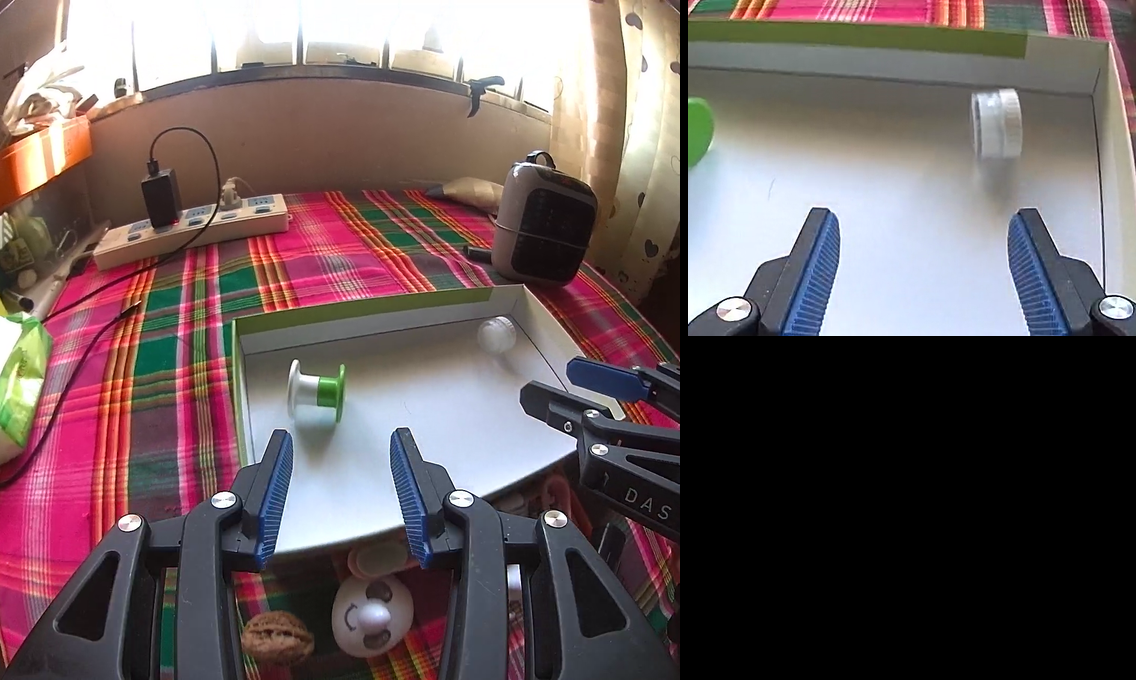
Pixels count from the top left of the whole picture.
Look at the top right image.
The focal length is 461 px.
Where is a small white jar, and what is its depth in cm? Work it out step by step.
Pixel: (995, 122)
Opposite edges: (994, 90), (1000, 160)
Span in the image = √((1000 - 994)² + (160 - 90)²) = 70 px
Real span ≈ 2.7 cm
Distance from the camera = focal length × real span / span in the image = 461 × 2.7 / 70 = 17.8 cm
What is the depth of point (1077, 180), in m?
0.180
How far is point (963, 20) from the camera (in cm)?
25.7
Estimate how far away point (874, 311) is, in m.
0.150
